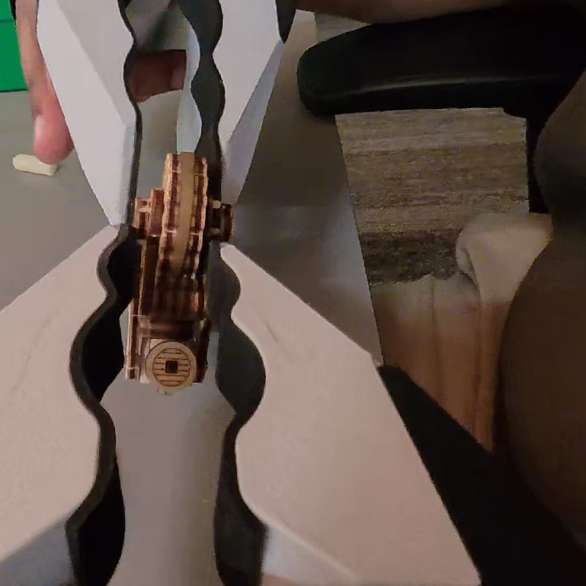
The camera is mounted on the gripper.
farther from camera: point [174, 504] than point [402, 377]? True or false?
=> True.
farther from camera: point [285, 135] than point [575, 340]? True or false?
=> True.
farther from camera: point [250, 510] than point [512, 361]? True or false?
=> False.
Depth estimate for point [414, 142], please.
=> 170.9 centimetres.
What's the 3D distance point [575, 340] to point [285, 135]?
=> 19.3 centimetres.
Could you work out the distance between point [414, 142] and point [250, 510]?
=> 171.6 centimetres.
How distant is point [402, 377] from point [174, 504]?
=> 12.5 centimetres.
